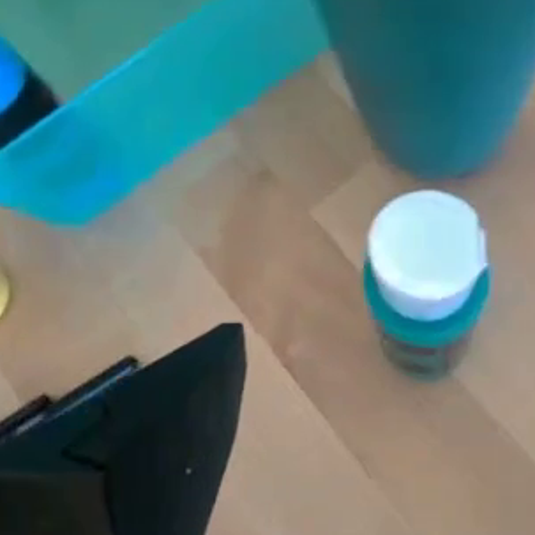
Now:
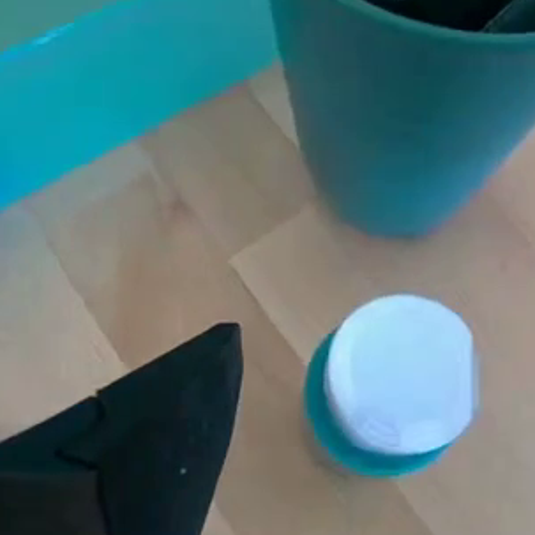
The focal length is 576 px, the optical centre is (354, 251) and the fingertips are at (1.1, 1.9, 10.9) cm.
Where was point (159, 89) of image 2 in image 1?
[239, 78]
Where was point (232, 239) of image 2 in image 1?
[310, 196]
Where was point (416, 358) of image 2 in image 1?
[432, 239]
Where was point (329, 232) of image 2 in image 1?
[390, 181]
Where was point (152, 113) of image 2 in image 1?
[236, 99]
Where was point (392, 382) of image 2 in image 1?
[415, 257]
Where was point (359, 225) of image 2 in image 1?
[414, 172]
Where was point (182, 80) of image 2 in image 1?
[257, 68]
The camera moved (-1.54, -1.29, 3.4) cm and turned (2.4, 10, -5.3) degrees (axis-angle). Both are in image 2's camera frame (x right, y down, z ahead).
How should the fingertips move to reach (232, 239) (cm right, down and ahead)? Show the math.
Same point in image 1: (310, 196)
Lens distortion: small
Without the rotation = (310, 196) rotated by (-2.4, -10, 5.3) degrees = (211, 210)
Disparity in y = 210 − 239 = -29 px
Pixels from centre = 210 − 251 = -41 px
Depth = (focal length × move down − pixels from centre × move ahead) ÷ disparity = (576 × (-1.29) − (-41) × 3.4) ÷ (-29) = (-743.04 − (-139.4)) ÷ (-29) = -603.64 ÷ (-29) = 20.8 cm
Right of the camera = (x − centre x) × depth ÷ focal length = (232 − 354) × 20.8 ÷ 576 = -4.4 cm
Down from the camera = (y − centre y) × depth ÷ focal length = (239 − 251) × 20.8 ÷ 576 = -0.4 cm
From the fingertips = (right, down, depth) − fingertips = (-4.4, -0.4, 20.8) − (1.1, 1.9, 10.9) = (-5.5, -2.3, 9.9) cm
Between the fingers? no
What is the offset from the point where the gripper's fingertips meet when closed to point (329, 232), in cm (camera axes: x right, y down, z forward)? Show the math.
Same point in image 1: (390, 181)
Lens distortion: small
Without the rotation = (390, 181) rotated by (-2.4, -10, 5.3) degrees = (295, 204)
Disparity in x = 295 − 329 = -34 px
Pixels from centre = 295 − 354 = -59 px
Depth = (focal length × move right − pixels from centre × move ahead) ÷ disparity = (576 × (-1.54) − (-59) × 3.4) ÷ (-34) = (-887.04 − (-200.6)) ÷ (-34) = -686.44 ÷ (-34) = 20.2 cm
Right of the camera = (x − centre x) × depth ÷ focal length = (329 − 354) × 20.2 ÷ 576 = -0.9 cm
Down from the camera = (y − centre y) × depth ÷ focal length = (232 − 251) × 20.2 ÷ 576 = -0.7 cm
From the fingertips = (right, down, depth) − fingertips = (-0.9, -0.7, 20.2) − (1.1, 1.9, 10.9) = (-2.0, -2.6, 9.3) cm
Between the fingers? no
